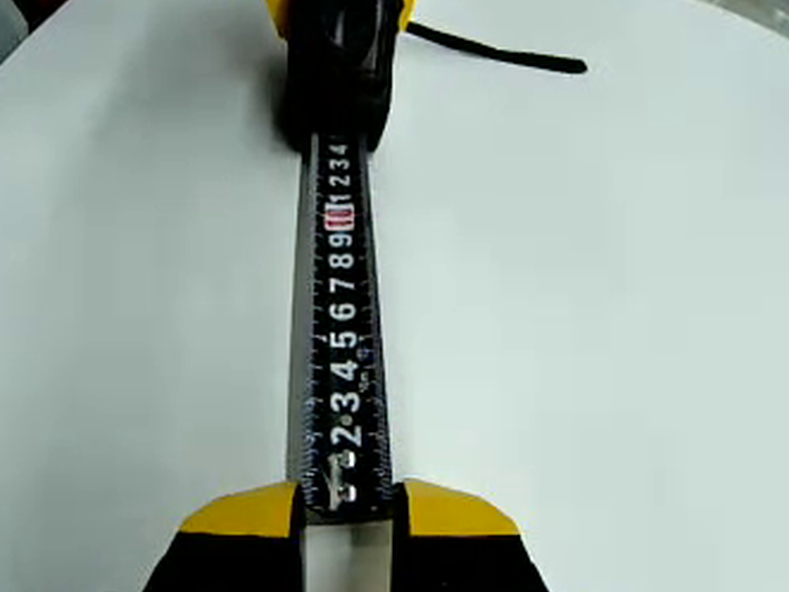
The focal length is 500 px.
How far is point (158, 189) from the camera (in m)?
0.20
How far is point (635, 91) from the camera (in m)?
0.30
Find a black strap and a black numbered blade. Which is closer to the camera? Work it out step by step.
Black strap: at (538, 60), depth ≈ 30.1 cm
Black numbered blade: at (348, 450), depth ≈ 12.6 cm
Depths: 12.6 < 30.1
Answer: black numbered blade
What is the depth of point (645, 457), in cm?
13.8
